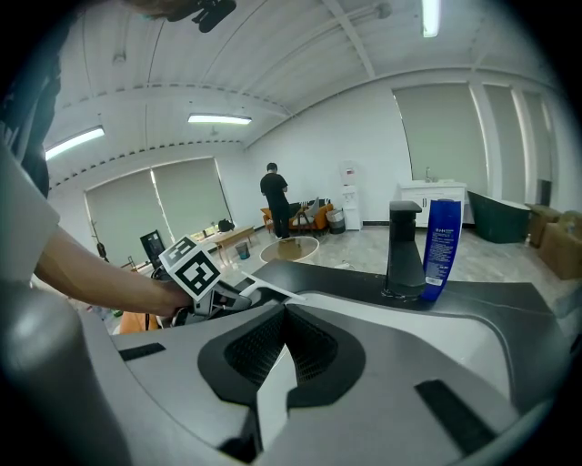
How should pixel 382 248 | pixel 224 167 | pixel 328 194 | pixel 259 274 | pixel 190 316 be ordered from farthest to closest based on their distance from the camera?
pixel 224 167 > pixel 328 194 > pixel 382 248 > pixel 259 274 > pixel 190 316

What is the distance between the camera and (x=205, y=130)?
224.7 cm

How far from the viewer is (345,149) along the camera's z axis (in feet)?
7.203

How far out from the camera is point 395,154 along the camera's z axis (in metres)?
1.720

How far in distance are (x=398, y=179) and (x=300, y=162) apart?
2.001 metres

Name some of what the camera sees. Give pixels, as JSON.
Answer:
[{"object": "blade", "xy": [285, 290]}]

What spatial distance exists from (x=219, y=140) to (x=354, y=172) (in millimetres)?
3346

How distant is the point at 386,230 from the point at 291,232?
1931 millimetres

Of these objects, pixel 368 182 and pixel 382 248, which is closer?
pixel 382 248

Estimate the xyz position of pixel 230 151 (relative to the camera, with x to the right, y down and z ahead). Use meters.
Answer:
(-1.622, -2.357, 3.311)

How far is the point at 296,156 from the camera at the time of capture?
285.4 centimetres

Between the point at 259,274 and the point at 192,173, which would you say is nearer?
the point at 259,274

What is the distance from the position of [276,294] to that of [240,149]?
14.356 ft

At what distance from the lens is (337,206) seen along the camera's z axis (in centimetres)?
274.3

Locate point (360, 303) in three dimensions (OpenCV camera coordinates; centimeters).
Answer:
(14.8, 13.9, 25.0)

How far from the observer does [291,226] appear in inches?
114.27

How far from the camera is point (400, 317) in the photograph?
7.44 inches

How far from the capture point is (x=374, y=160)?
1.977 m
